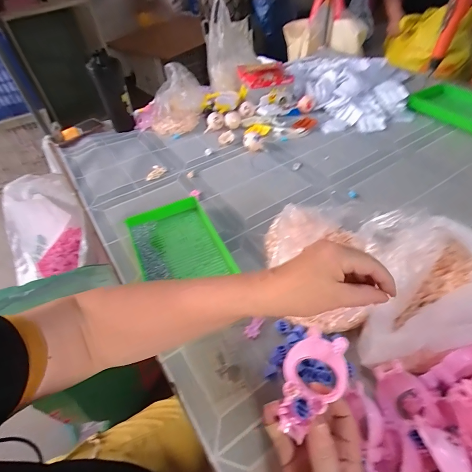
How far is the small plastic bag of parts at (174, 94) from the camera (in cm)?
87.8
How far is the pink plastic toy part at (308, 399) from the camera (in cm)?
30.1
